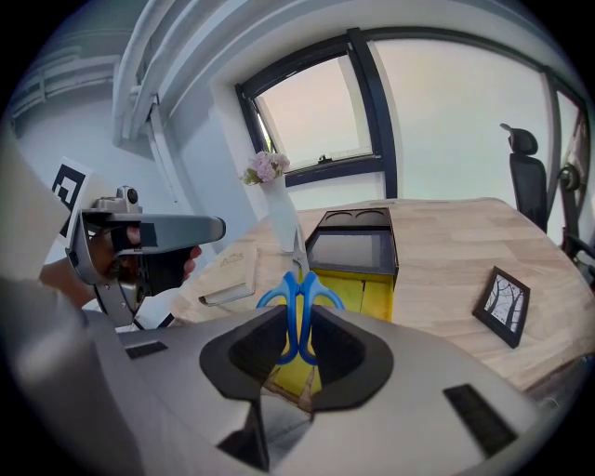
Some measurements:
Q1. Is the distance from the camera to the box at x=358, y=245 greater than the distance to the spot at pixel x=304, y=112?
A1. No.

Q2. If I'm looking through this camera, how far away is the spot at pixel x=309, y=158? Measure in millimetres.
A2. Estimated at 1102 mm.

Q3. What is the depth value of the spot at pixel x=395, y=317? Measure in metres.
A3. 0.197 m from the camera.

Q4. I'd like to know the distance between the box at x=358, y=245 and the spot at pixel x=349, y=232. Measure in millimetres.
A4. 59 mm

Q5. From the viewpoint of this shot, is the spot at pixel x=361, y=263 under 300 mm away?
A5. Yes.

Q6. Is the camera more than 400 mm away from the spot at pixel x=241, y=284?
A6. No.

